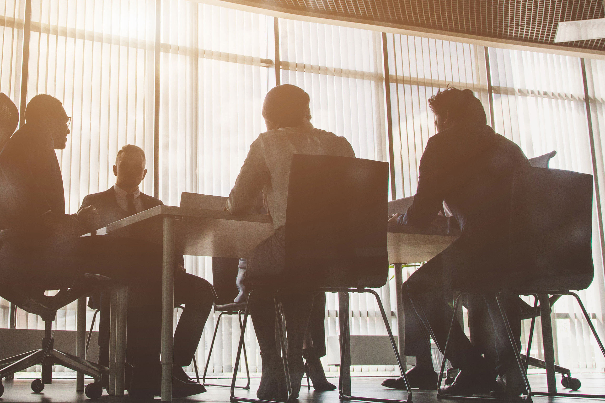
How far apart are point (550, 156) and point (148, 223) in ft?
6.61

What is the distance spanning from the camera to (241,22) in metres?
6.89

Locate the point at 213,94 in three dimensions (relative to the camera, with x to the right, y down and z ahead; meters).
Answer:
(-0.87, -1.05, 6.64)

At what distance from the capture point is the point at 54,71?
5944 mm

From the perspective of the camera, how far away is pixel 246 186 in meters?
2.53

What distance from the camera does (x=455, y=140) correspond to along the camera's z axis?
282 centimetres

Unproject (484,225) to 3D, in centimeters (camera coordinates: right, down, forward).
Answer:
(69, 9, 270)

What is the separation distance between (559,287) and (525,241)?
28cm

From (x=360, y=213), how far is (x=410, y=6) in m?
4.50

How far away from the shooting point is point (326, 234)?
2.36m

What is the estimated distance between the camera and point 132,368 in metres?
2.93

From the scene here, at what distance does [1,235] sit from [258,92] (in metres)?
4.50

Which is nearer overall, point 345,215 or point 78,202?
point 345,215

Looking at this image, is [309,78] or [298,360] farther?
[309,78]

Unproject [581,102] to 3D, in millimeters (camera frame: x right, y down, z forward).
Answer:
(3255, -1163, 8215)

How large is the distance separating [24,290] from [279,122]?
4.07 ft

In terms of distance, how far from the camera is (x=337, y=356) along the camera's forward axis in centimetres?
602

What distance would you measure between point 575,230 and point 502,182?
1.08 ft

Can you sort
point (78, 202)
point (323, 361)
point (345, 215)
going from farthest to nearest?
point (323, 361)
point (78, 202)
point (345, 215)

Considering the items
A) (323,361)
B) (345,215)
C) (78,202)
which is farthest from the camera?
(323,361)

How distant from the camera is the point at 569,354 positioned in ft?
23.9

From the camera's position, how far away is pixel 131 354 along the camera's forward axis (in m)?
2.95

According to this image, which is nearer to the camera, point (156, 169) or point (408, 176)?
point (156, 169)
